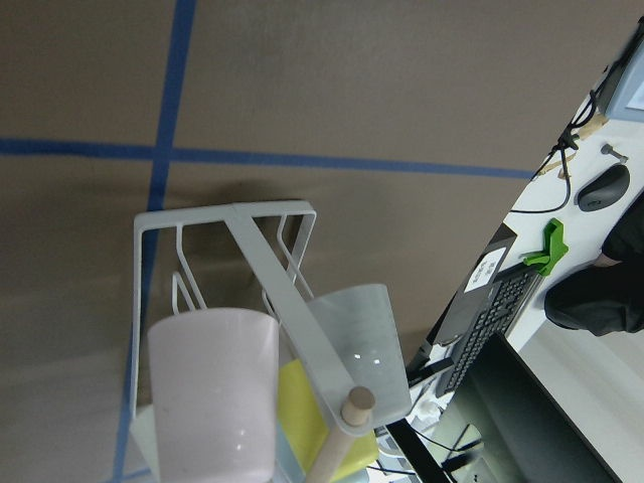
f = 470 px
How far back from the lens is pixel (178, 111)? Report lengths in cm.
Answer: About 26.8 cm
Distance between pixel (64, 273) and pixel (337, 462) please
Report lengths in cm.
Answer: About 20.8 cm
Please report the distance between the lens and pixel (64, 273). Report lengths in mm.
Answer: About 302 mm
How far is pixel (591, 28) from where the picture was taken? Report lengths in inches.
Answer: About 15.5 in
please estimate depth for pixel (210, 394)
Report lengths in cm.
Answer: About 23.9 cm
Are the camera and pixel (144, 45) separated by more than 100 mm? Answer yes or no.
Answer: Yes
